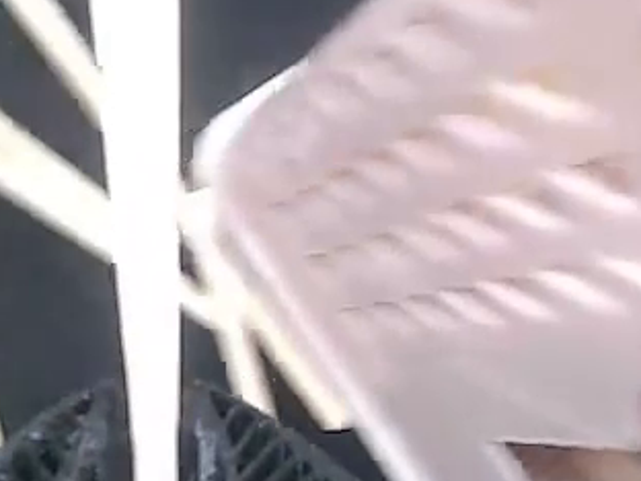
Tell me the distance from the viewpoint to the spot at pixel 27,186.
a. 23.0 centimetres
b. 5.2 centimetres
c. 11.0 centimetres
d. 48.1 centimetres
a.
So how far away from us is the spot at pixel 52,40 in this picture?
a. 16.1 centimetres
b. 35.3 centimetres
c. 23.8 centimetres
c.
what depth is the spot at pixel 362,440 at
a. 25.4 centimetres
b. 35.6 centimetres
a.
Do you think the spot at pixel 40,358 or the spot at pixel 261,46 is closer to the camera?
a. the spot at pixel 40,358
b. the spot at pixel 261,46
a.
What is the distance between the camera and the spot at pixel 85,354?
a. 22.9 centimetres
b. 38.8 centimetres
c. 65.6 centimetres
a.
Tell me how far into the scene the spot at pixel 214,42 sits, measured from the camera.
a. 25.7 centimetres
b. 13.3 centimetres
a.
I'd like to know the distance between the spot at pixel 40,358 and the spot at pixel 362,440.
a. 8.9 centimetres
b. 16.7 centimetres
a.
